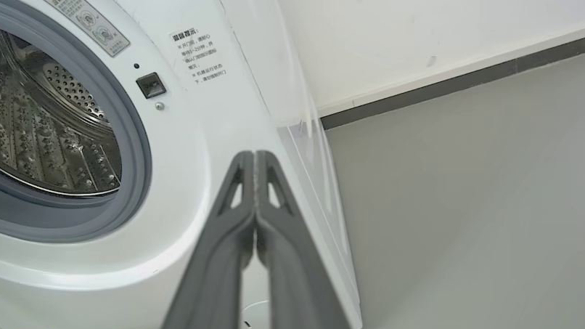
Work out how far the spot at pixel (30, 97) is from the camera's viewpoint. I need it in millimeters. Number only. 692
Would you say the spot at pixel (430, 258) sits under 300 millimeters away from the camera? Reply YES or NO. NO
What is the distance between the camera and the spot at pixel (46, 301), in millimeters? Number only. 523
